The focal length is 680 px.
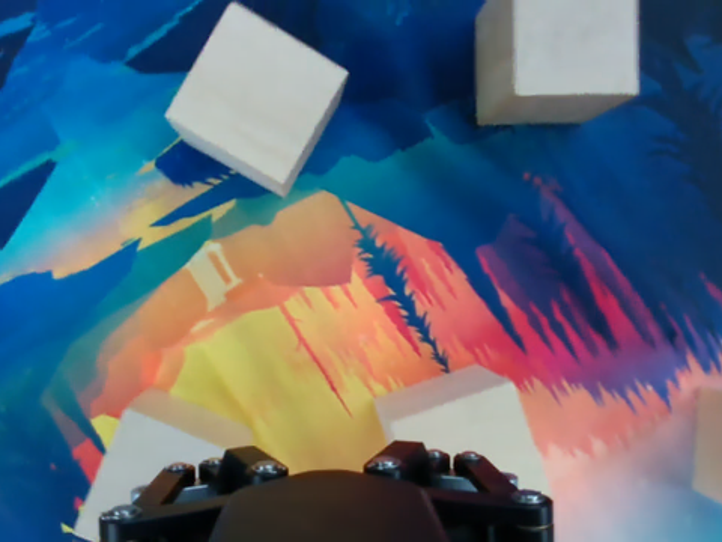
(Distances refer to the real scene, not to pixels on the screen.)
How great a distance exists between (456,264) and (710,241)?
144 mm

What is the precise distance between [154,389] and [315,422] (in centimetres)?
8.7

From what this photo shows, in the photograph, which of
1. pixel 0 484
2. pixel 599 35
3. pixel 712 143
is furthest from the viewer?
pixel 712 143

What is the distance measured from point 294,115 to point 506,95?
10.2 cm

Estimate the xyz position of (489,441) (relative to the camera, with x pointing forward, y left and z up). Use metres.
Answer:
(0.317, -0.059, -0.079)

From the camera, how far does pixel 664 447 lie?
38.7 cm

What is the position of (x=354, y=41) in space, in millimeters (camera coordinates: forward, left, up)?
(367, 4, 123)

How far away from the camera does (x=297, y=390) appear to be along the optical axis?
0.36 m

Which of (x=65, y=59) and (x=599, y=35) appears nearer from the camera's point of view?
(x=599, y=35)

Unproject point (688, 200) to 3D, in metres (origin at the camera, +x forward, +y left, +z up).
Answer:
(0.389, -0.182, 0.039)

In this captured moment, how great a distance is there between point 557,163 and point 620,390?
0.428 feet

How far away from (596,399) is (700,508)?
86mm

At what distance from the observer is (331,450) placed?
0.37 metres

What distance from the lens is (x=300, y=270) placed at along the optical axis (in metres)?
0.37

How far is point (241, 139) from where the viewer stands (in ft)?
1.00

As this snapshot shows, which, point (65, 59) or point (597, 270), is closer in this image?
point (65, 59)

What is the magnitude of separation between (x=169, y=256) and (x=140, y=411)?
9.1 cm

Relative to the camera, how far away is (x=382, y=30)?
0.37 metres

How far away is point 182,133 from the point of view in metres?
0.33

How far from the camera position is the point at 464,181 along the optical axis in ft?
1.23

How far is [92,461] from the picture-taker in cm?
35.2

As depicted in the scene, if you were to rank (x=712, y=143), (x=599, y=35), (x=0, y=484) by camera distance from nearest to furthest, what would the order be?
(x=599, y=35), (x=0, y=484), (x=712, y=143)
